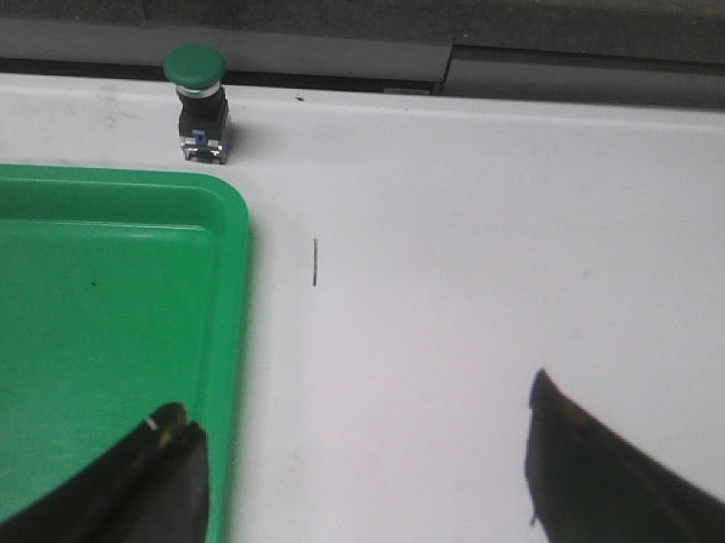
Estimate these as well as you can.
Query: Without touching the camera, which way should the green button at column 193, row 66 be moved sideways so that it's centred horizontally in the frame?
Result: Right.
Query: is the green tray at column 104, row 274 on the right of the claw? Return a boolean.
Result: False
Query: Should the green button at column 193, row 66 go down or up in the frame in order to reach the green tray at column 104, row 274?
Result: Down.
